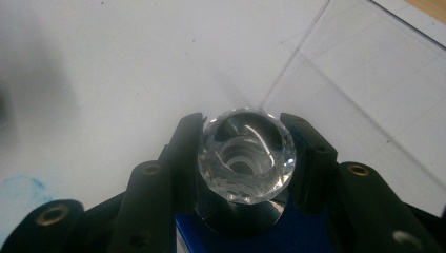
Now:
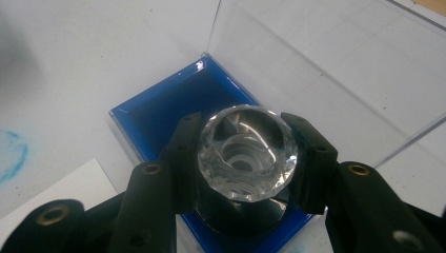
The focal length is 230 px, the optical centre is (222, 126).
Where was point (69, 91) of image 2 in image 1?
[101, 134]
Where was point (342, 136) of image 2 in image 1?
hidden
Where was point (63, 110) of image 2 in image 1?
[93, 157]
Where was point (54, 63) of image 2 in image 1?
[86, 97]
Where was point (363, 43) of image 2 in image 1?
[437, 104]
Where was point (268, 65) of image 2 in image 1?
[326, 124]
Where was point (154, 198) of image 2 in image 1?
on the gripper
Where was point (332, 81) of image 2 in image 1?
[401, 152]
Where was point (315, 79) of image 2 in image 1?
[380, 147]
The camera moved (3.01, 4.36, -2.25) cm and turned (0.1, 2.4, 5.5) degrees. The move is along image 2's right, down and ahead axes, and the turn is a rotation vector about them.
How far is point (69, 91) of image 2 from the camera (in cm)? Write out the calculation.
Same point in image 1: (101, 134)
Lens distortion: small
With the camera's turn undone = (101, 134) rotated by (-0.1, -2.4, -5.5) degrees = (90, 147)
Parallax in y = 147 - 91 = 56 px
Pixels from centre = 147 - 126 = 21 px
Depth = (focal length * move down - pixels from centre * move ahead) / parallax = (230 * 4.36 - 21 * (-2.25)) / 56 = (1002.8 - (-47.25)) / 56 = 1050.05 / 56 = 18.8 cm
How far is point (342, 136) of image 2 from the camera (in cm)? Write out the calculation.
Same point in image 1: hidden, so can't triangulate
Estimated depth: about 16.5 cm
